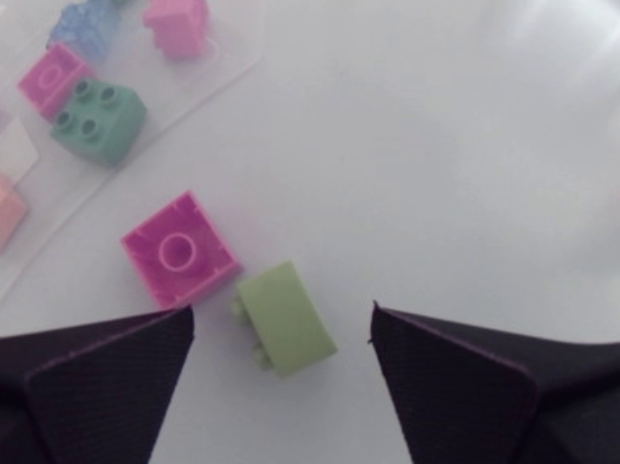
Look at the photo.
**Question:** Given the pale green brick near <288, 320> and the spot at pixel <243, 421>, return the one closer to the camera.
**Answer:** The pale green brick near <288, 320>

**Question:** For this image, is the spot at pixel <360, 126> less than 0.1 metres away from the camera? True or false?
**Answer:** False

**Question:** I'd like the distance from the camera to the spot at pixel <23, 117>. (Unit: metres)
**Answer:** 0.149 metres

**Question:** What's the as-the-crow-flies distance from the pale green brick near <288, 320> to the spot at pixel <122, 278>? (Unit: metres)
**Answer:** 0.077 metres

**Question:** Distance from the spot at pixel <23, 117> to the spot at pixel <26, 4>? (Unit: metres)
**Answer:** 0.122 metres

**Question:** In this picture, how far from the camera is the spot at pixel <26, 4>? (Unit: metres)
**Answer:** 0.172 metres

